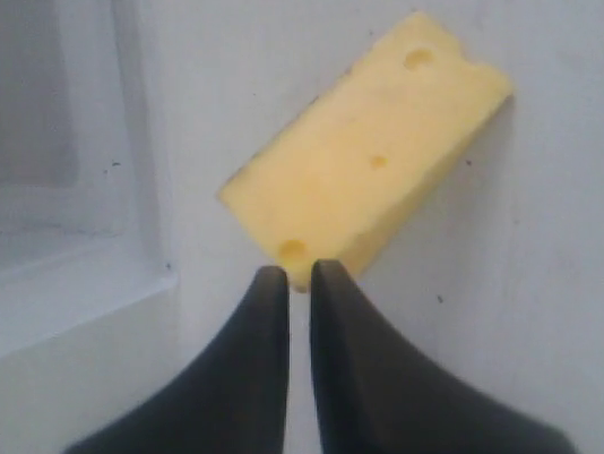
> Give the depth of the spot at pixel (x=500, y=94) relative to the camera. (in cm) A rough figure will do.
13 cm
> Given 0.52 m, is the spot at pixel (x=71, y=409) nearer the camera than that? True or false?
true
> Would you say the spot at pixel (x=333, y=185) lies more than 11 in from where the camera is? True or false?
false
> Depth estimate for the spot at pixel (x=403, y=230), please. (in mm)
163 mm
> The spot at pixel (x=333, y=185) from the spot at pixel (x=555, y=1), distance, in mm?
67 mm
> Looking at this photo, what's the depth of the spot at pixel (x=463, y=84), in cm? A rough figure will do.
13 cm
